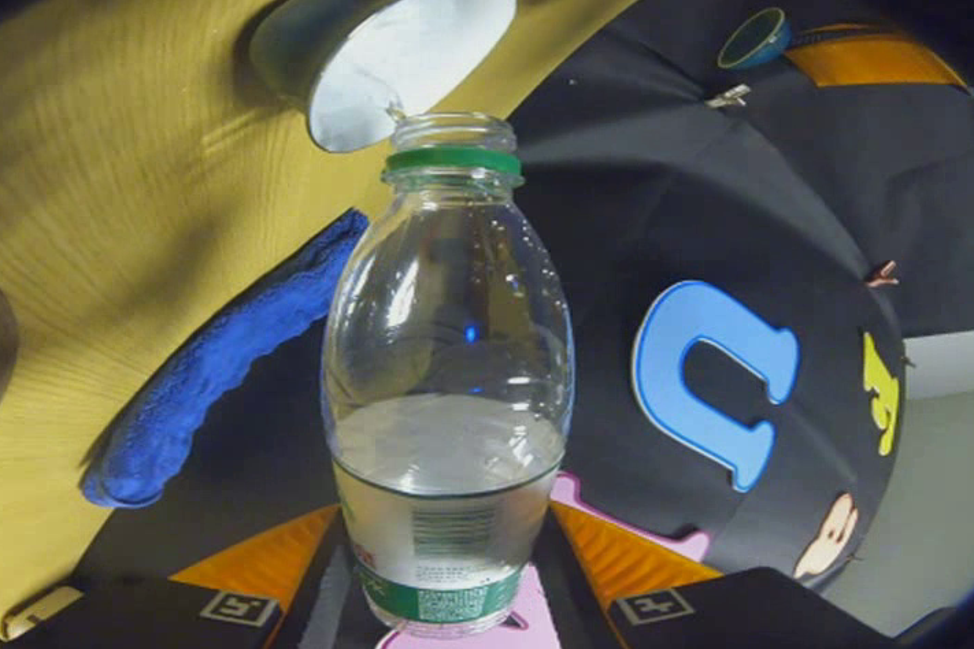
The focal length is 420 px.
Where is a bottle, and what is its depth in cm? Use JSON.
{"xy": [450, 341], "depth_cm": 9.0}
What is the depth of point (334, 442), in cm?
10.6
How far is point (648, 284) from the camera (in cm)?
53.7
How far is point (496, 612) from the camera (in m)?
0.125
